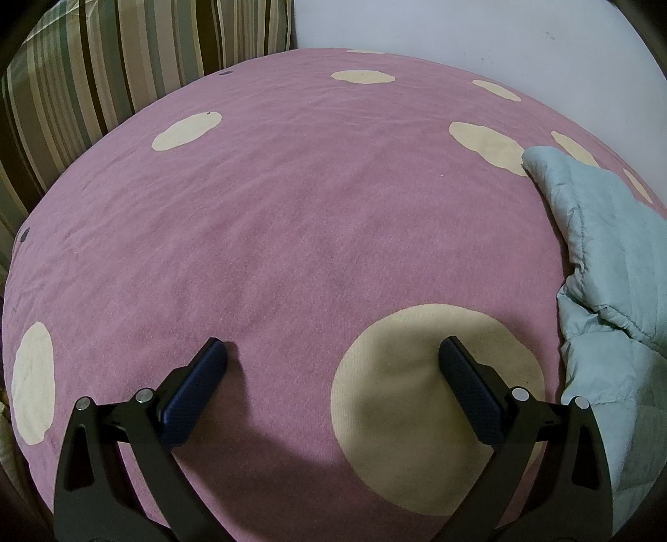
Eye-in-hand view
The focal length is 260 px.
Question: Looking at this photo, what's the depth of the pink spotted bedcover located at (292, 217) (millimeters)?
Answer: Its depth is about 147 millimeters.

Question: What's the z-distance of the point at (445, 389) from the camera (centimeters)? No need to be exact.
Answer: I'd estimate 9 centimeters.

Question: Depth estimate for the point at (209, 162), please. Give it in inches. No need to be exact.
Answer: 7 inches or so.

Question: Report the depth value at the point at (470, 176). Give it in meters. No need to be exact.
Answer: Its depth is about 0.17 meters.

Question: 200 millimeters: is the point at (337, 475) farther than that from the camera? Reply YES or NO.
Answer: NO

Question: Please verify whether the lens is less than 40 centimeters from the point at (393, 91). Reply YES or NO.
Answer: YES

